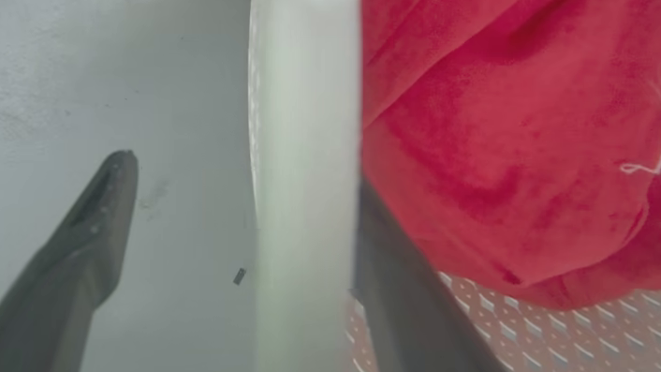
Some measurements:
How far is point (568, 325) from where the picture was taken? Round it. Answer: It's 25 cm away.
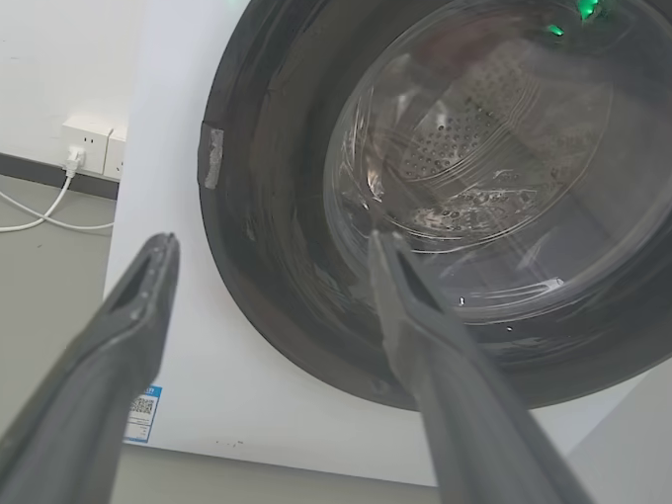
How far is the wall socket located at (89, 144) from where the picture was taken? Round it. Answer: It's 99 cm away.
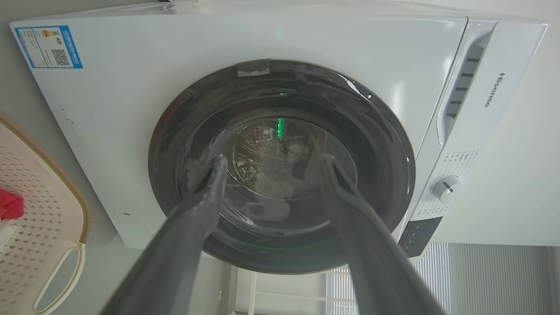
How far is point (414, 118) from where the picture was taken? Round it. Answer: It's 40 cm away.
